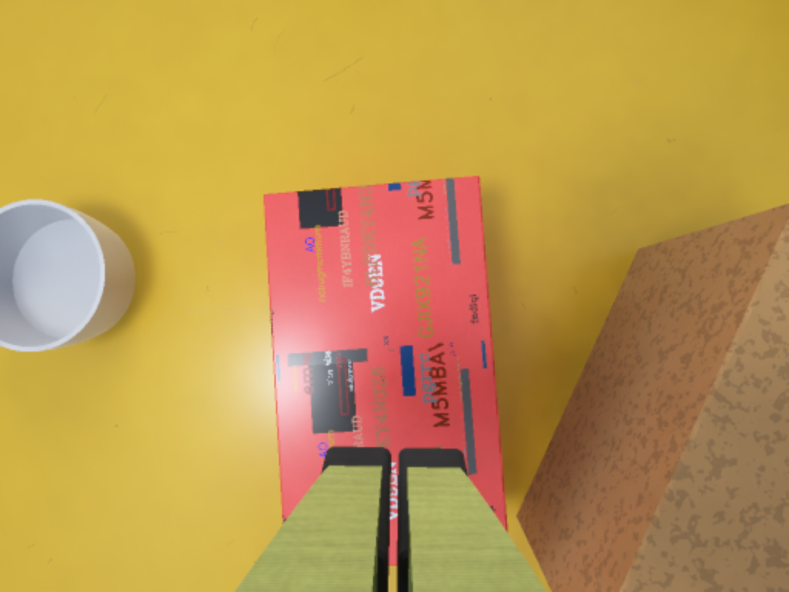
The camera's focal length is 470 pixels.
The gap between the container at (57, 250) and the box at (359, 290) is 0.074m.
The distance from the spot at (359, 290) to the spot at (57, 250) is 0.152m.
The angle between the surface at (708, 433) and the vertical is 90 deg.
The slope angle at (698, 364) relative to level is 90 deg.
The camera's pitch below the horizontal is 86 deg.
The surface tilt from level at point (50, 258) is 0 deg.
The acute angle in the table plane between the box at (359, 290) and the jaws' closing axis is 85 deg.
